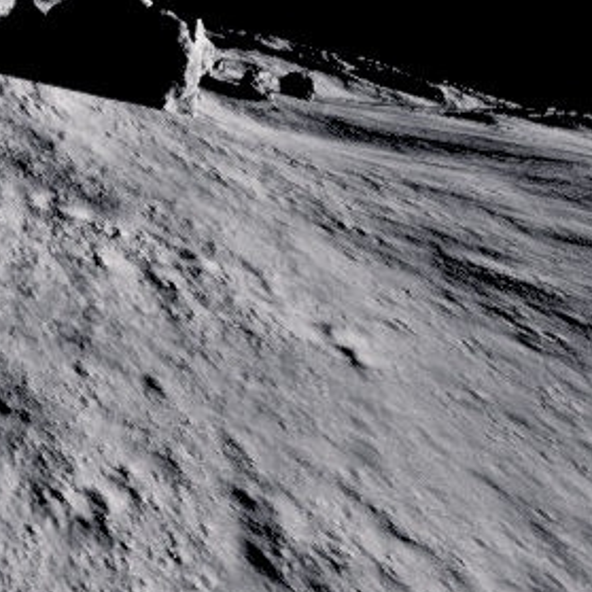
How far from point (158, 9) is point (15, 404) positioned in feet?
110

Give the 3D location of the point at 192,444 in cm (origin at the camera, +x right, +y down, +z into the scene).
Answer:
(-186, 249, 1188)

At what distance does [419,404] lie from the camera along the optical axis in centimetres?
1644

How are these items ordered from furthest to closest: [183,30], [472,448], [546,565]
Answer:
[183,30], [472,448], [546,565]

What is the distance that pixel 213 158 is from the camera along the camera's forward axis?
33309 millimetres

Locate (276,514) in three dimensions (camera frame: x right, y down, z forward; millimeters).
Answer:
(-408, 3291, 11064)

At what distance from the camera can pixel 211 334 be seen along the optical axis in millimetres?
16120

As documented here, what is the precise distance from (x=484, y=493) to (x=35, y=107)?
2504cm

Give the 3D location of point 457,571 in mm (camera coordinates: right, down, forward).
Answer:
(2244, 4036, 11461)

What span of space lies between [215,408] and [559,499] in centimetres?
663

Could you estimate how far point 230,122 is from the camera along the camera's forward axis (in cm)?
4779

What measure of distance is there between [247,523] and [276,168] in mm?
27440

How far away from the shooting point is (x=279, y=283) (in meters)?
20.9

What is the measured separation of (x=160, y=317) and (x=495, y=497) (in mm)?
7644

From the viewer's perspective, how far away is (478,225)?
36387 mm

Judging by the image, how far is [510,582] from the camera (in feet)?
38.4

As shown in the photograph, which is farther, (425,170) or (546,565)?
(425,170)

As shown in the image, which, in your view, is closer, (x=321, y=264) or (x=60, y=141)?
(x=321, y=264)

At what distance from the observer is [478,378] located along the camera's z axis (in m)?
18.9

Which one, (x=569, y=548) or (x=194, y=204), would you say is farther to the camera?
(x=194, y=204)

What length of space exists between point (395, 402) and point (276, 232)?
11.0 m

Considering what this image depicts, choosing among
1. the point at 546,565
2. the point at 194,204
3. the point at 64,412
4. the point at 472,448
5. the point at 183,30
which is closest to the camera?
the point at 64,412

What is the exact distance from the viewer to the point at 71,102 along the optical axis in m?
32.6
